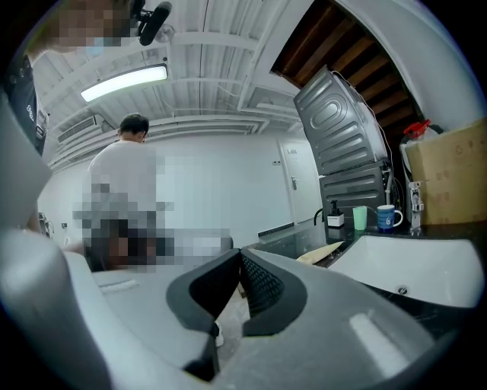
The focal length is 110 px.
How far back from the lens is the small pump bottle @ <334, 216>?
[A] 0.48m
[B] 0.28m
A
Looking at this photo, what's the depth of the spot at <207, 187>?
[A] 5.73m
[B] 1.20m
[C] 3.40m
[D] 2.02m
D
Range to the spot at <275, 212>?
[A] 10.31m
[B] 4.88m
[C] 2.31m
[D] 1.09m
C
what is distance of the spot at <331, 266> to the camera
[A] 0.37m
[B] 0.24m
B
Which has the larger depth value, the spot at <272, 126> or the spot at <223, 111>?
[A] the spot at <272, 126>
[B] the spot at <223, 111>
A
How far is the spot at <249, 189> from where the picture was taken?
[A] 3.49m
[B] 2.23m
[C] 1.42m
B
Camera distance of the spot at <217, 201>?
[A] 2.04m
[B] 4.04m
A
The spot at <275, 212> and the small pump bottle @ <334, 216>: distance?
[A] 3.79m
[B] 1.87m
B
